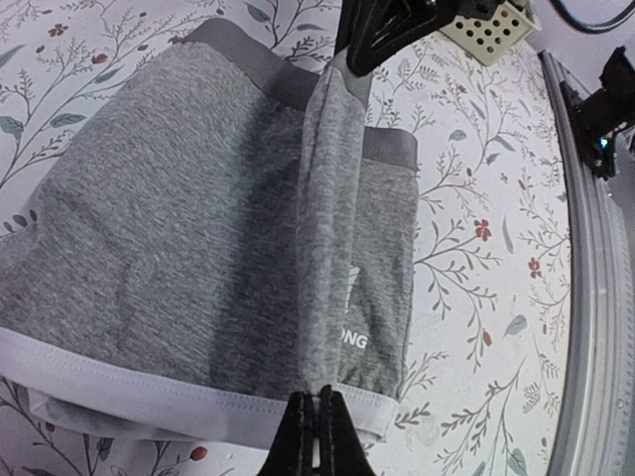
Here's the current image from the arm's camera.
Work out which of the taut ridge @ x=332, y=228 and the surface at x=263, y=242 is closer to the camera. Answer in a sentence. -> The taut ridge @ x=332, y=228 and the surface at x=263, y=242 differ in depth, and the closer of them is the taut ridge @ x=332, y=228.
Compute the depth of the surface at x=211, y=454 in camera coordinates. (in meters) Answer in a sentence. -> Seen from the camera, the surface at x=211, y=454 lies at a depth of 0.122 m.
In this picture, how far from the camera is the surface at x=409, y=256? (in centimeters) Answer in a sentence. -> The estimated depth of the surface at x=409, y=256 from the camera is 18.2 cm.
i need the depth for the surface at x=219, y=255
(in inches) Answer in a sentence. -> Along the camera's viewing axis, the surface at x=219, y=255 is 5.5 in out.
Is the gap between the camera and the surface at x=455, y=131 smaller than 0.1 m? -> no
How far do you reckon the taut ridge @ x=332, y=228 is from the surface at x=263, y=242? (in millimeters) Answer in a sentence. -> The straight-line distance between the taut ridge @ x=332, y=228 and the surface at x=263, y=242 is 43 mm.
